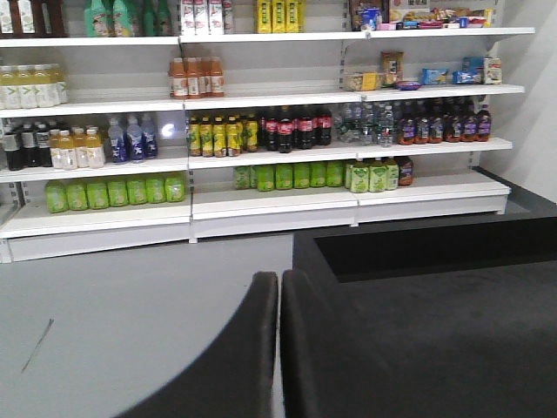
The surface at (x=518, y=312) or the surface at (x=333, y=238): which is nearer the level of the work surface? The surface at (x=518, y=312).
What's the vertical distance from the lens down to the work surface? 36.7 cm.
